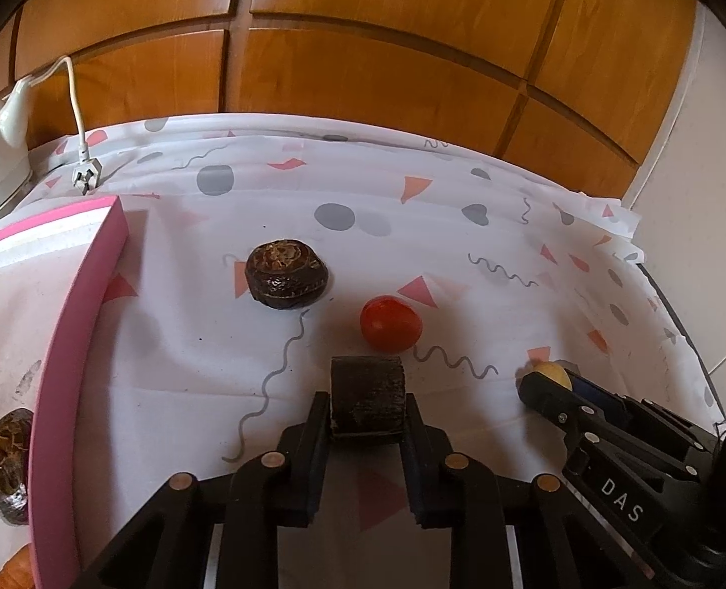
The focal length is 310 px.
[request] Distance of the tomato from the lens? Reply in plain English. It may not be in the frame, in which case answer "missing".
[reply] About 142 millimeters.
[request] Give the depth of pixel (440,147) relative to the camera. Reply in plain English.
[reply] I'd say 357 millimeters.
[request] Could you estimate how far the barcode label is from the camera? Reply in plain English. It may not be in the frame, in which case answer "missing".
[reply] missing
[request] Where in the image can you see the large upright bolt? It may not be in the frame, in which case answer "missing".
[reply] missing
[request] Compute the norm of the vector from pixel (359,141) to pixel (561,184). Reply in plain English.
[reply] It's about 373 millimeters.
